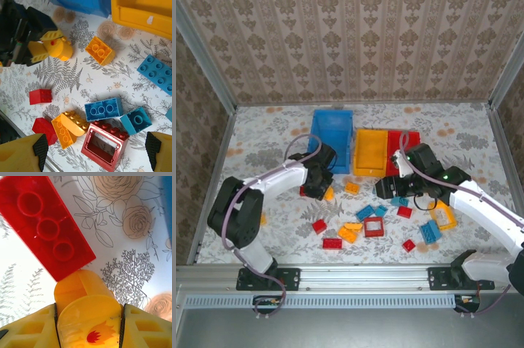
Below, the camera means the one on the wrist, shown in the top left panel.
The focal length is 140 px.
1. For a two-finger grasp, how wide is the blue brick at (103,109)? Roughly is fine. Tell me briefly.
About 3 centimeters across.
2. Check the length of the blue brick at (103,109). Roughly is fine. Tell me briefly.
My estimate is 7 centimeters.
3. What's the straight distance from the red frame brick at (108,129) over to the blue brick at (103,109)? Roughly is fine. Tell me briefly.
It comes to 4 centimeters.
